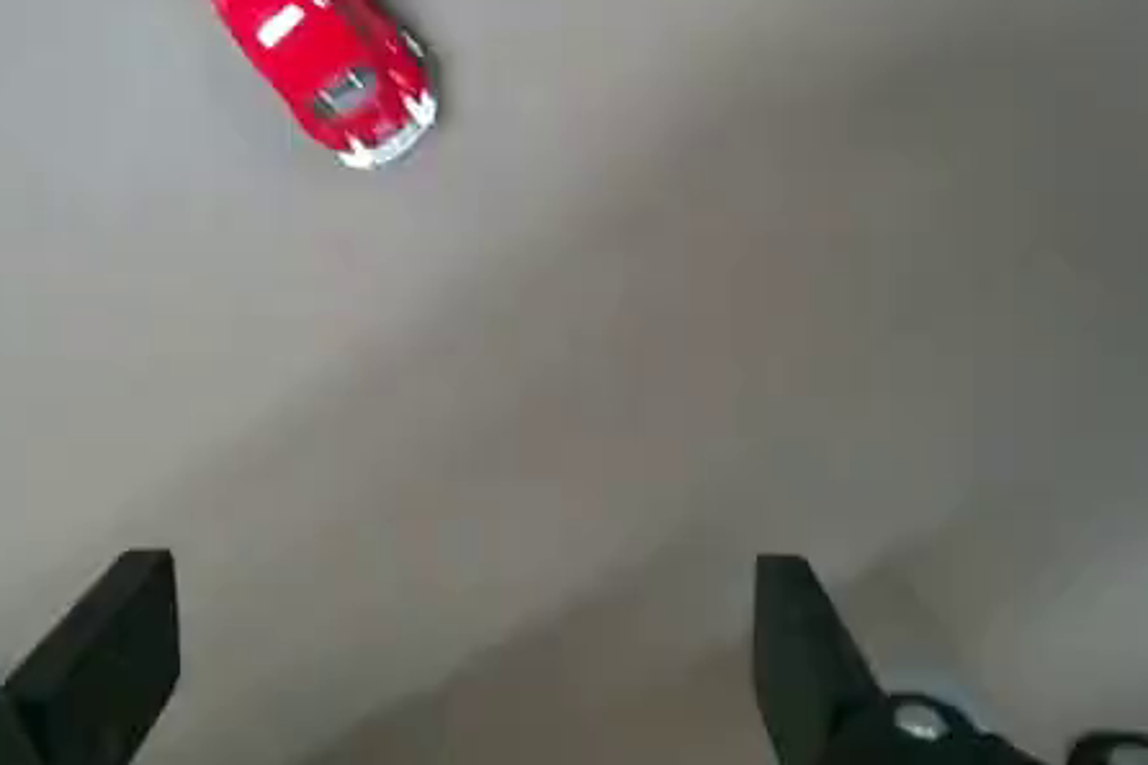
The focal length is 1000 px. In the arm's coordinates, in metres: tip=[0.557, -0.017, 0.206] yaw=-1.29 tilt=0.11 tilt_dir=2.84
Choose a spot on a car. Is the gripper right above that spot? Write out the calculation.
Car: at (292, 1)
Going straight down, the gripper lands at: (546, 261)
Offset right in the picture ≈ -0.077 m
Offset up in the picture ≈ 0.091 m
Picture right, in the arm's axes = (cos(yaw), sin(yaw)) = (cos(-1.29), sin(-1.29)) = (0.277, -0.961)
Picture up, in the arm's axes = (-sin(yaw), cos(yaw)) = (0.961, 0.277)
Move = offset right * picture right + offset up * picture up = -0.077 * (0.277, -0.961) + 0.091 * (0.961, 0.277) = (0.066, 0.099) m
New position = tip + move = (0.557, -0.017) + (0.066, 0.099) = (0.623, 0.082) m
Distance to move = sqrt(0.066^2 + 0.099^2) = 0.119 m
Lined up (within 0.02 m)? 0.119 >= 0.02, so no
